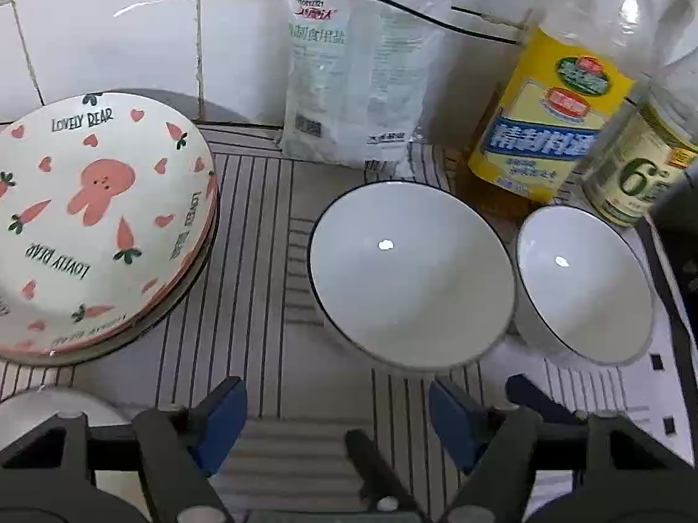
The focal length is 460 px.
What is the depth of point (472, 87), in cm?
33.3
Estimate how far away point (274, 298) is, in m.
0.289
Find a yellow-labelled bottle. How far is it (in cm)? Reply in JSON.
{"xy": [589, 43], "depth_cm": 21.4}
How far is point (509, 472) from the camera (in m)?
0.069
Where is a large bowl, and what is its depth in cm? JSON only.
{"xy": [411, 277], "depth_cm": 29.0}
